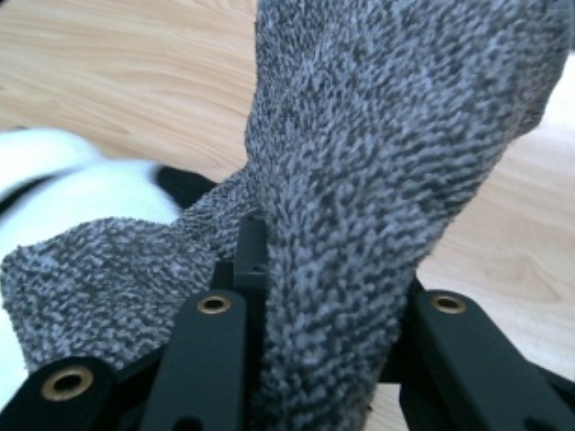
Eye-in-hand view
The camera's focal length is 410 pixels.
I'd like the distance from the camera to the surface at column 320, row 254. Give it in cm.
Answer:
7.3 cm from the camera.
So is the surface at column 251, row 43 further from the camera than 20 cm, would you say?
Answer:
yes
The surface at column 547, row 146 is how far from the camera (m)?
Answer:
0.268 m or so.
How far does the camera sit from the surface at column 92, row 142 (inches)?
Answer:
Looks like 13.5 in.
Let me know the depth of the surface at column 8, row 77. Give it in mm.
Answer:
Somewhere near 411 mm.
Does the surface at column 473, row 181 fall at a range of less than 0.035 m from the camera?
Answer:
no
